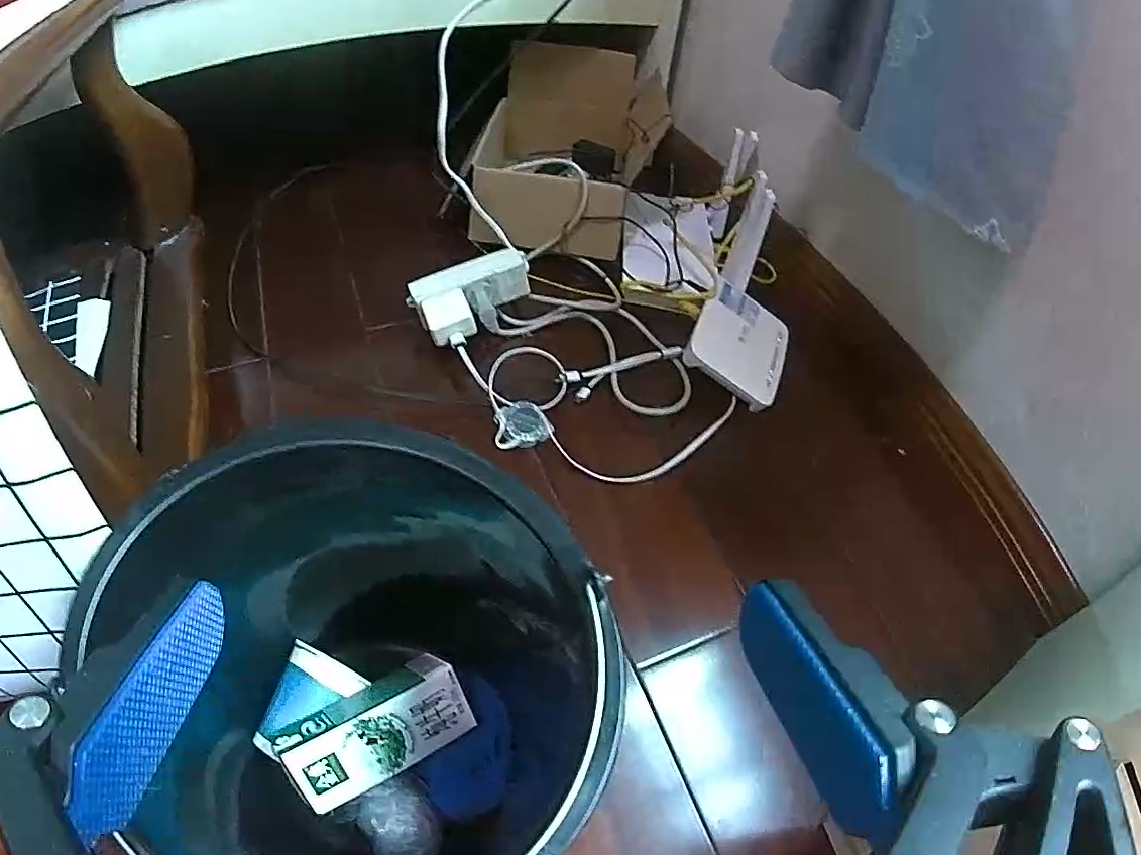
proximity winner the green-and-white carton vs the router: green-and-white carton
the power strip breadth (inches): 3.1
dist the power strip located at column 467, row 291 to the blue cloth located at column 473, row 756 (inches): 18.4
